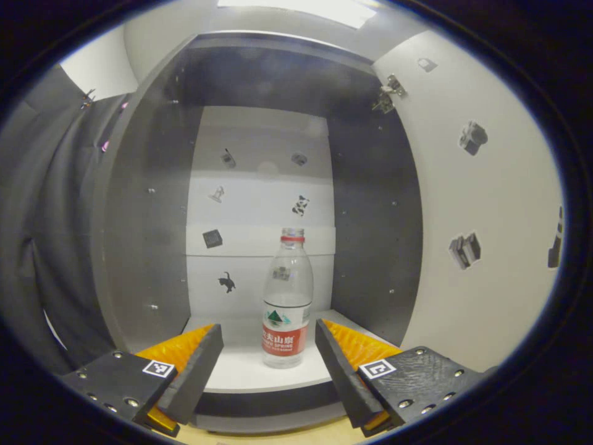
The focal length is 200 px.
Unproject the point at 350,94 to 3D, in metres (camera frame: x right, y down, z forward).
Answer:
(0.145, -0.350, 0.371)

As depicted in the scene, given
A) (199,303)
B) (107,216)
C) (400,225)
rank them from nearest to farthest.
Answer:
(107,216) → (400,225) → (199,303)

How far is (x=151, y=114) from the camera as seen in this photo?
0.150 metres

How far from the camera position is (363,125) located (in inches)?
14.62

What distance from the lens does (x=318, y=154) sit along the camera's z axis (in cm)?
52.0

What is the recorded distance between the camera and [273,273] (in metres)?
0.238

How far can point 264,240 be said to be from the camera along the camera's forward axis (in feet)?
1.466

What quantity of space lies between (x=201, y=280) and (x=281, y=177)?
0.343m

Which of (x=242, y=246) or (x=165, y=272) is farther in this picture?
(x=242, y=246)

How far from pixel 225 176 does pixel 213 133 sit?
0.147 metres

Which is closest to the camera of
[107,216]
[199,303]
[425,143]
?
[107,216]

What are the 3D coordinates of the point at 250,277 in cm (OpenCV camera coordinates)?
(-10.4, 14.4, 43.1)

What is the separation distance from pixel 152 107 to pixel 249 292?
44.7 cm

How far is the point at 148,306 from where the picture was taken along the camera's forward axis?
16.8 cm

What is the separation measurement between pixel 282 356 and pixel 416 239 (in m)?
0.272

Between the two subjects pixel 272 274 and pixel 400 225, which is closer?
pixel 272 274

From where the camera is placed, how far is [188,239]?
1.291 ft

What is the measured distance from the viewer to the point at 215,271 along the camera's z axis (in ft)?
1.338

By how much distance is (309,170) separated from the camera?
1.655 feet

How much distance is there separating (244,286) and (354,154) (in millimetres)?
429

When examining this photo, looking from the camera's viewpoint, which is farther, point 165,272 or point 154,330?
point 165,272

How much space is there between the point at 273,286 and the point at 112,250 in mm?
185

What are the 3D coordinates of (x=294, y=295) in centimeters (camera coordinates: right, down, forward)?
(0.0, 10.0, 22.3)
